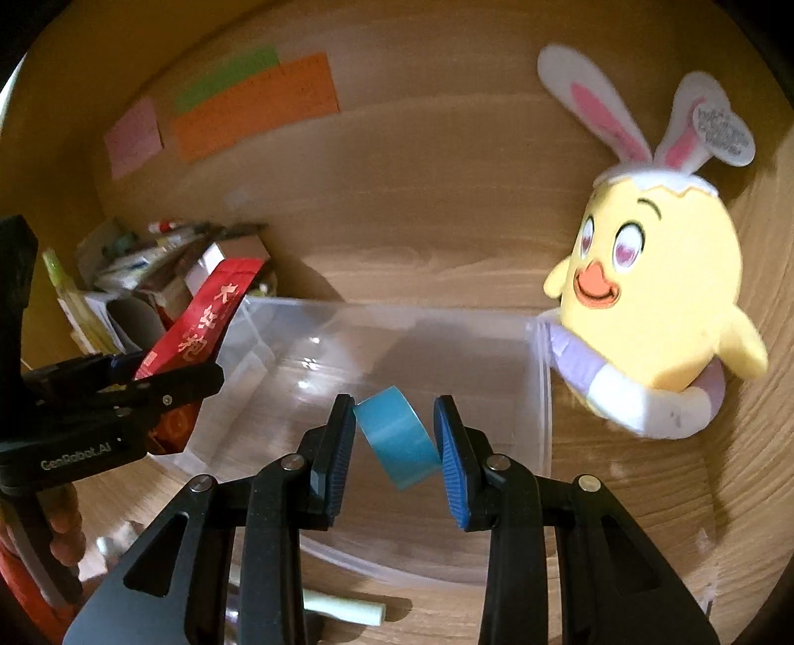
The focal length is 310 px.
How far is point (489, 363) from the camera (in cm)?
21.7
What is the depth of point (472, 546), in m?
0.147
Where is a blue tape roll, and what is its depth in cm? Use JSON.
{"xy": [395, 433], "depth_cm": 10.1}
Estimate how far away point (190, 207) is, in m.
0.304
